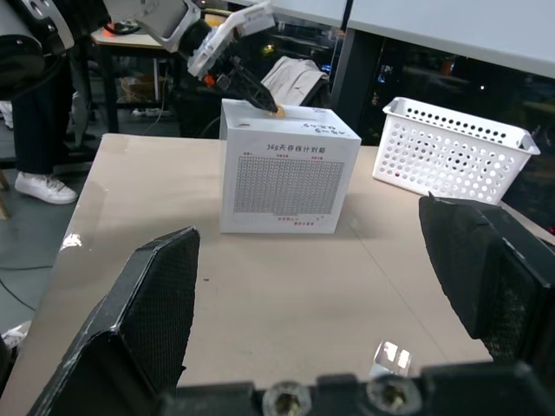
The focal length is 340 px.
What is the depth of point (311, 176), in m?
0.444
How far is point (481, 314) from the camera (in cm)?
7.2
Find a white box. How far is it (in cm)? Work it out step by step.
Location: (288, 171)
Edges: (224, 165), (352, 169)
Span in the image = √((352 - 224)² + (169 - 165)²) = 128 px
Real span ≈ 16.5 cm
Distance from the camera = focal length · real span / span in the image = 340 · 16.5 / 128 = 43.8 cm
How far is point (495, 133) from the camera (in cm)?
65.3
